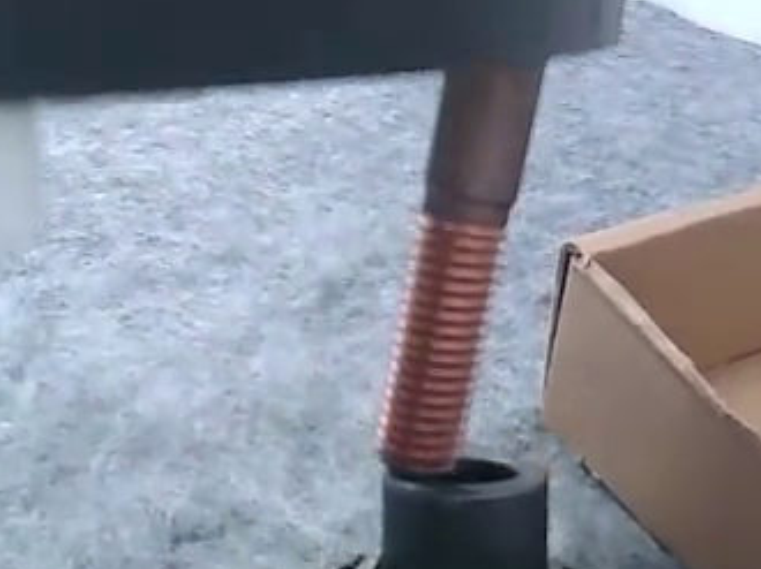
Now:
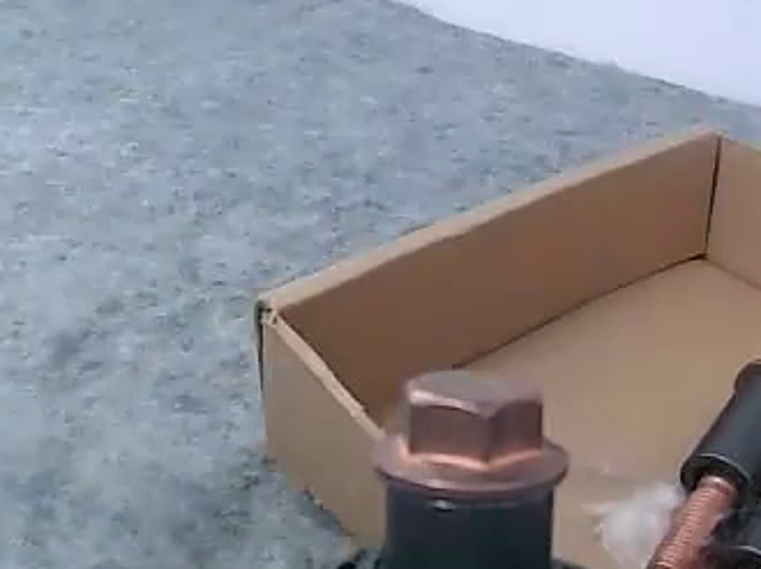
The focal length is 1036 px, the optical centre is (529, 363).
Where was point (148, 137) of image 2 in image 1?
[410, 107]
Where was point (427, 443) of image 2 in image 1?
moved
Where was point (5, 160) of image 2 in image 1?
[273, 116]
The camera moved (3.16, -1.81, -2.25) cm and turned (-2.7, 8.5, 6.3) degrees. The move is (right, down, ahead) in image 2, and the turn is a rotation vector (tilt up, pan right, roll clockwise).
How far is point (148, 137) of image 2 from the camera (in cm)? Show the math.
Same point in image 1: (410, 107)
Lens distortion: small
With the camera's turn undone = (410, 107) rotated by (2.7, -8.5, -6.3) degrees = (216, 70)
Shift in x = 216 - 148 = 68 px
Pixels from centre = 216 - 529 = -313 px
Depth = (focal length × move right - pixels from centre × move ahead) / shift = (1036 × 3.16 - (-313) × (-2.25)) / 68 = (3273.76 - 704.25) / 68 = 2569.51 / 68 = 37.8 cm
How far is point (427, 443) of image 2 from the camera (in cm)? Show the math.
Same point in image 1: it moved, so can't triangulate
Depth ≈ 11.0 cm
